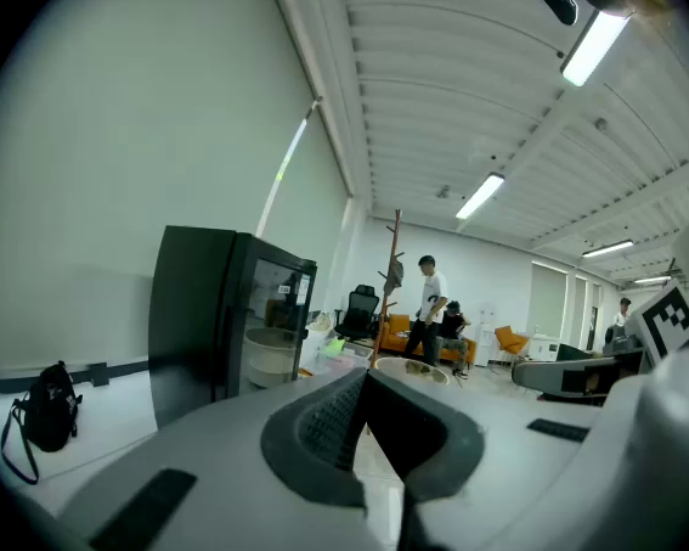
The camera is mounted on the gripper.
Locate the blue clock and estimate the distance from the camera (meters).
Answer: I can't spot any blue clock.
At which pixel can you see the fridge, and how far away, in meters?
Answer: 220,315, 0.36 m
